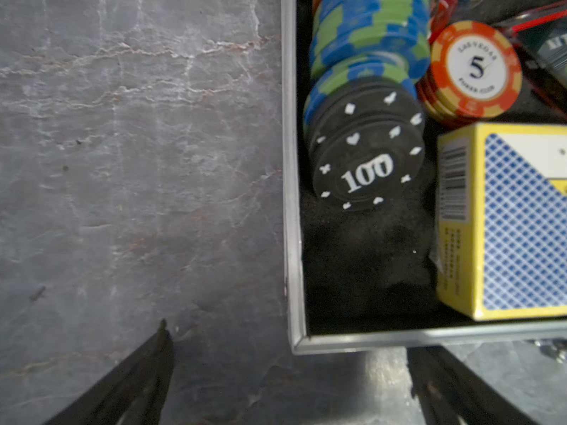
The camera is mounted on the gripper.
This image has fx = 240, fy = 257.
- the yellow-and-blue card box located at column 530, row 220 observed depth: 8.5 centimetres.
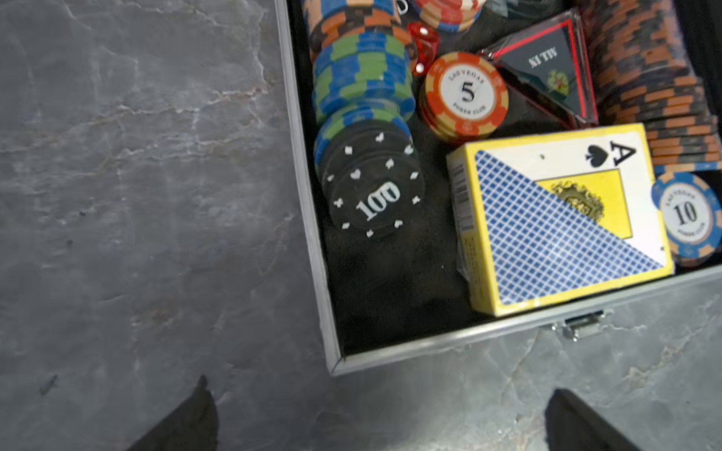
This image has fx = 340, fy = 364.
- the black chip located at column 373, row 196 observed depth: 12.7 centimetres.
